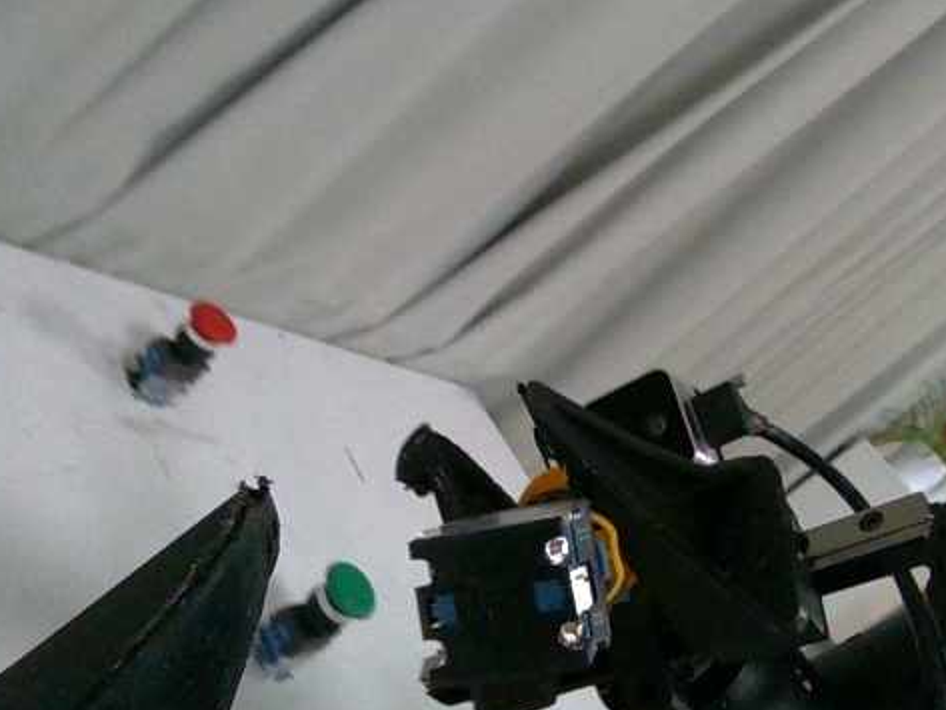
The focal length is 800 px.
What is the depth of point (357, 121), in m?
0.59
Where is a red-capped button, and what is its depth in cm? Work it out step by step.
Location: (189, 343)
Edges: (137, 394), (226, 314)
Span in the image = sqrt((226 - 137)^2 + (394 - 314)^2) = 120 px
True span ≈ 8.2 cm
Depth = focal length * true span / span in the image = 800 * 8.2 / 120 = 54.7 cm
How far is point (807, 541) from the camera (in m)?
0.23
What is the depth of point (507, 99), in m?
0.67
